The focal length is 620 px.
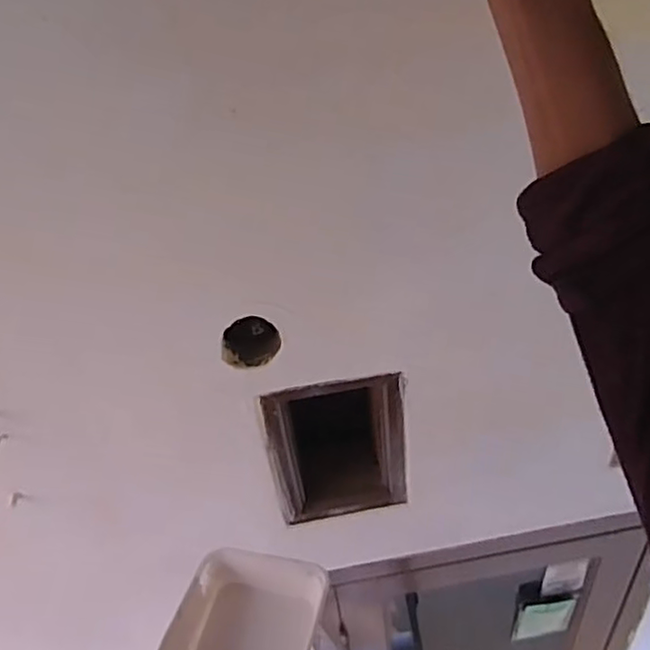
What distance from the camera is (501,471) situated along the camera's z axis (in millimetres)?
813

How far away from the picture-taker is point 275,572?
0.557 m

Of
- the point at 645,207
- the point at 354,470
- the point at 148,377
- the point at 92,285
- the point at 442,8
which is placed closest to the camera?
the point at 645,207

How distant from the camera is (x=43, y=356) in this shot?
23.46 inches

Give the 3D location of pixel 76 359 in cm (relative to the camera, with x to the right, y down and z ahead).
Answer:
(-23.9, 3.0, 60.5)

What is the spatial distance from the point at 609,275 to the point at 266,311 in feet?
1.157

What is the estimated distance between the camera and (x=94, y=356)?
1.983ft

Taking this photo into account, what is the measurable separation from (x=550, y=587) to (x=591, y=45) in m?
0.993

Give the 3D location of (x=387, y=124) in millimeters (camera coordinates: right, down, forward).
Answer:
(55, -180, 533)

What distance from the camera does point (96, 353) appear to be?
1.975 feet

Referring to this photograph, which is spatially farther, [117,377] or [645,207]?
[117,377]

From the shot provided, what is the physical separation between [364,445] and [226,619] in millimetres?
330

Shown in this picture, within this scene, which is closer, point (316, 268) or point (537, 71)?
point (537, 71)

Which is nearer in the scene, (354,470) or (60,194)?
(60,194)

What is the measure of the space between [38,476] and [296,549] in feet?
1.132

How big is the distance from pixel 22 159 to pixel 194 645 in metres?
0.418

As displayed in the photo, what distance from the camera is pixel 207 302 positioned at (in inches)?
22.79

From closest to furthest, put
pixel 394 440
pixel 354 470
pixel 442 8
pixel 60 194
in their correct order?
pixel 442 8, pixel 60 194, pixel 394 440, pixel 354 470

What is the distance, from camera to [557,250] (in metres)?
0.311

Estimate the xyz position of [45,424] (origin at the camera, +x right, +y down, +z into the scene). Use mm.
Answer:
(-285, 97, 651)

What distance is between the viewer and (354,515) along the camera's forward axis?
856 mm

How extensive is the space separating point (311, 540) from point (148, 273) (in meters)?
0.467

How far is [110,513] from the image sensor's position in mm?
739
